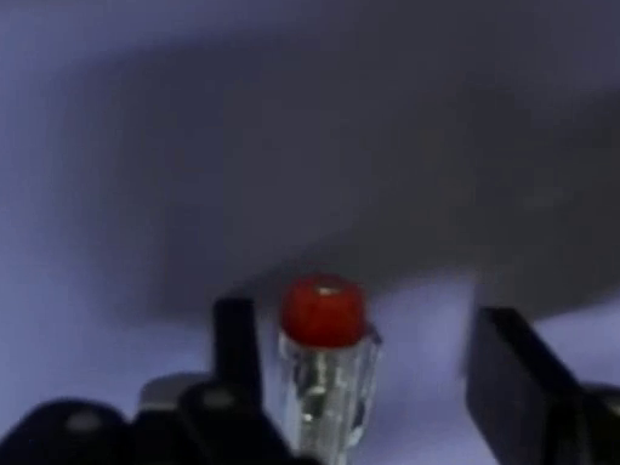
What is the depth value of the screwdriver at (325, 376) in inches? Digits only.
6.7

What is the depth value of the surface at (525, 210) in inches? Digits only.
6.9

What is the depth value of the surface at (94, 312) in inches? Digits only.
6.5

What is the depth value of the surface at (245, 345) in inches? Digits only.
5.7

What is the depth value of the surface at (613, 240) in inches? Digits only.
7.2

What is the depth value of the surface at (191, 151) in inches? Digits only.
6.2

In three-dimensional space, how far apart are the screwdriver at (325, 376) and the surface at (280, 177) in inches? Digits only.
1.5

Distance from camera to the surface at (280, 177): does it exceed 5 in? (yes/no)
yes

